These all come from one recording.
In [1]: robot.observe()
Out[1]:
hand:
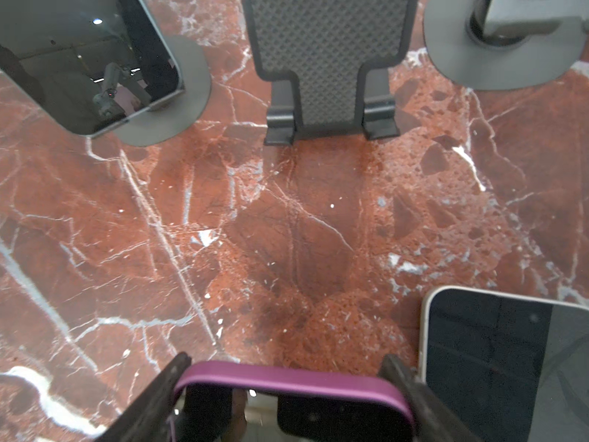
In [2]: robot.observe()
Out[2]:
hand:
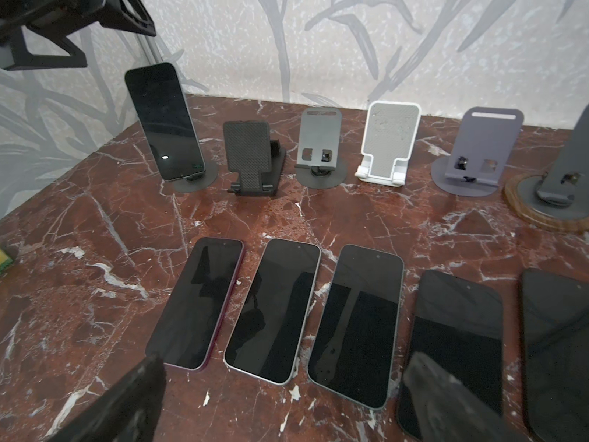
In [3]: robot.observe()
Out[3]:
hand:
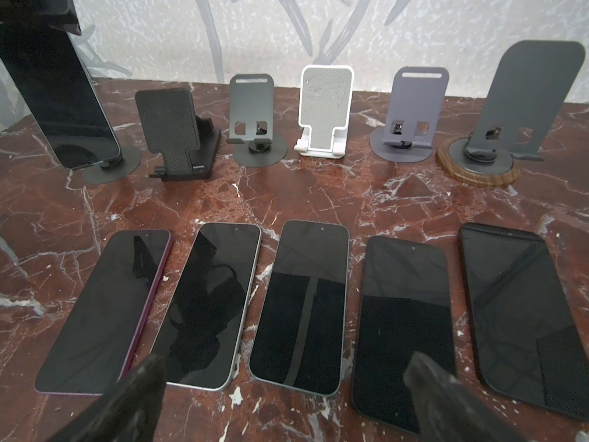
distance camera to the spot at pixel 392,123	323mm
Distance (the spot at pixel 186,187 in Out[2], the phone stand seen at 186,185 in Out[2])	6mm
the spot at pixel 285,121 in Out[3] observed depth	422mm
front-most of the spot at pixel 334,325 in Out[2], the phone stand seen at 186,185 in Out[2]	the spot at pixel 334,325 in Out[2]
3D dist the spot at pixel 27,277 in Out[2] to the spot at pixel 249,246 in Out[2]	324mm
